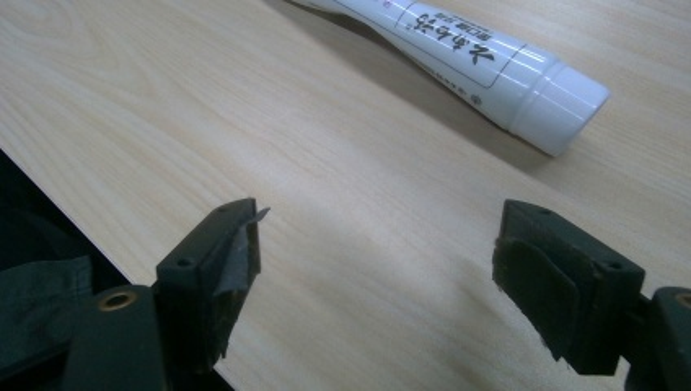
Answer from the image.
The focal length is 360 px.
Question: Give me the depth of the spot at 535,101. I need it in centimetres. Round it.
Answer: 12

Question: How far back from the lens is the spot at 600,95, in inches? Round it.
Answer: 5

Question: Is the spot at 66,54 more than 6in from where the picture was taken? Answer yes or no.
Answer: yes

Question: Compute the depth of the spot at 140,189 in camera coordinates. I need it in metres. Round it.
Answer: 0.15

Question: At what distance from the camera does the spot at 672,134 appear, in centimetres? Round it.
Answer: 14

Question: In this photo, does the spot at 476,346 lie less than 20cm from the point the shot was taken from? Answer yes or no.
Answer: yes

